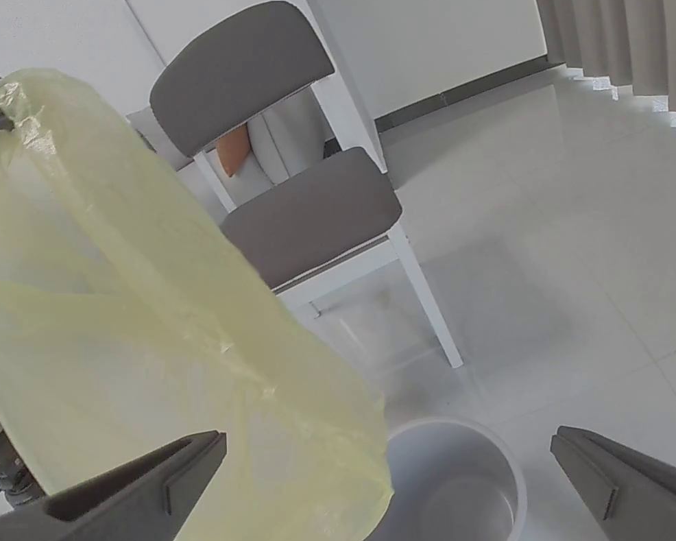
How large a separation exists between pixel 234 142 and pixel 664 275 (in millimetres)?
1406

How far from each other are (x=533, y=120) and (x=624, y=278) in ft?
3.32

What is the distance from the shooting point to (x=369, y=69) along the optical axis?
1.78 meters

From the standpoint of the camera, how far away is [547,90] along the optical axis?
1520 millimetres

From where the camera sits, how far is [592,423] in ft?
1.72

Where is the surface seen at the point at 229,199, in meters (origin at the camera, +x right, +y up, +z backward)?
(-0.280, 0.178, -0.891)

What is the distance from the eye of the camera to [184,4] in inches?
54.15

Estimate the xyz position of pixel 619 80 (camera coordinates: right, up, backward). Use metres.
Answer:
(1.245, 0.860, -1.165)

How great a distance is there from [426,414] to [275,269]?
0.46 meters

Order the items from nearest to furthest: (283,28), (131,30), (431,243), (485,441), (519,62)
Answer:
(485,441)
(283,28)
(431,243)
(131,30)
(519,62)

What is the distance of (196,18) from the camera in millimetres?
1419

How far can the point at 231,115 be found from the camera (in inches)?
28.35

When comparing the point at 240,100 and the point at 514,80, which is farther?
the point at 514,80

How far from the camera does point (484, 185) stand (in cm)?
119.6

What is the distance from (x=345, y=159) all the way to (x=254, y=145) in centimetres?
71.2

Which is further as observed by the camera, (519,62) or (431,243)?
(519,62)

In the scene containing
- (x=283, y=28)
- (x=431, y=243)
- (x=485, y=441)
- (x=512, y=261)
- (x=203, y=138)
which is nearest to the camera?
(x=485, y=441)

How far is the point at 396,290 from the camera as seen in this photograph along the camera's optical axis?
104.4cm

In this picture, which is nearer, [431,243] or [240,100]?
[240,100]

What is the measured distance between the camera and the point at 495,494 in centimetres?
52.3

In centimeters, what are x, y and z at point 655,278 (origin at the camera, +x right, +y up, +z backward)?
(72.3, -2.5, -62.3)

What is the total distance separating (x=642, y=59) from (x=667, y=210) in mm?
764

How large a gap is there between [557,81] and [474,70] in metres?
0.47
